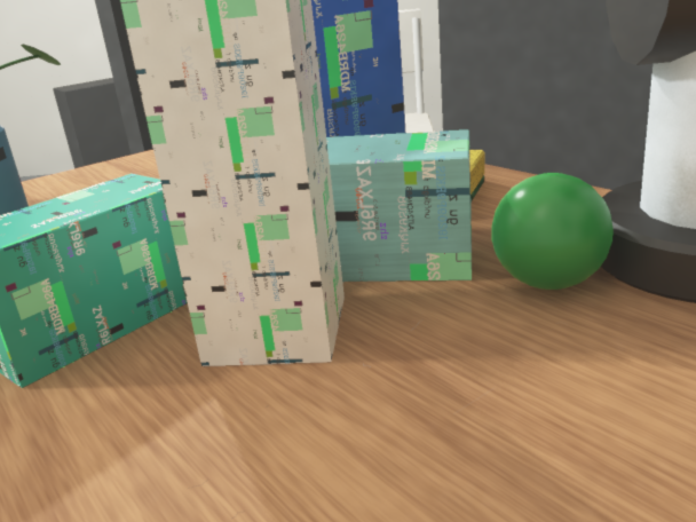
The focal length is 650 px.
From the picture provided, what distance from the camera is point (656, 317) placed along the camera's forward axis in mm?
359

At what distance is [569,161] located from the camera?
39.30 inches

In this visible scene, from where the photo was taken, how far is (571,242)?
359mm

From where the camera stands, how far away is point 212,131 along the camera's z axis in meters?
0.302

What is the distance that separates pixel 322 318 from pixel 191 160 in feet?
0.336

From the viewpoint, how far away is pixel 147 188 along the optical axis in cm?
40.7

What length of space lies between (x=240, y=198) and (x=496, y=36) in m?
0.836

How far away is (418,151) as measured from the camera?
409 millimetres

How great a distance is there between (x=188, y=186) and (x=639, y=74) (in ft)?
2.473

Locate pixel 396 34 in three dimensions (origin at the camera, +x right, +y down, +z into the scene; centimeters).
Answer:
(4.3, -20.1, 57.9)

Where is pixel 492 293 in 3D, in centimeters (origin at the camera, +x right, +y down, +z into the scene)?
(8.9, 2.0, 40.2)

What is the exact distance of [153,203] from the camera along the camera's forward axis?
39.6 centimetres

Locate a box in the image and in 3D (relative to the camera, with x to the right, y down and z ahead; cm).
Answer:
(63,276), at (-15.7, 0.9, 36.1)

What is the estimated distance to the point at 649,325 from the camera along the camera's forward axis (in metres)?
0.352

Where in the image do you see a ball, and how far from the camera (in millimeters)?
[552, 231], 360 millimeters
